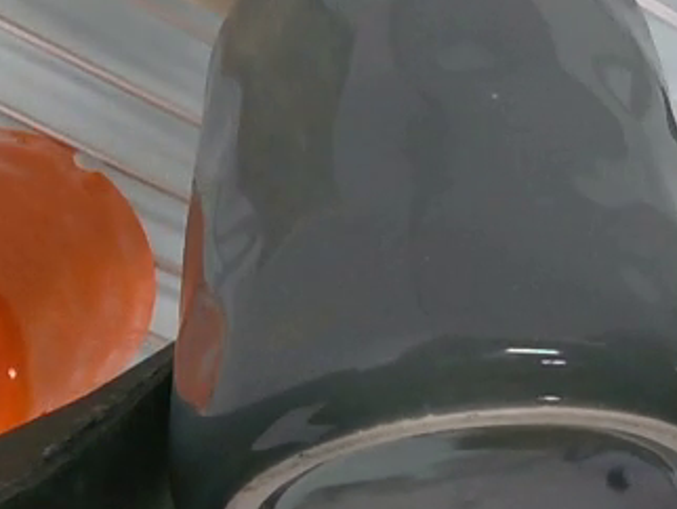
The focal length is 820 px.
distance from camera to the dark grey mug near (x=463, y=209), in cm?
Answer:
10.2 centimetres from the camera.
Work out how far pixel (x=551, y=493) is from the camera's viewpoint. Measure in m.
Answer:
Somewhere near 0.117 metres.
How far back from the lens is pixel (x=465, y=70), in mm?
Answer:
Depth: 114 millimetres.
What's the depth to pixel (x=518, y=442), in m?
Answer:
Pixel (x=518, y=442) sits about 0.107 metres away.
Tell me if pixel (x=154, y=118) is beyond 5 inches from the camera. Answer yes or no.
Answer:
Yes
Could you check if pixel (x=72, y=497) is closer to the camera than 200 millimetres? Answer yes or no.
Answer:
Yes
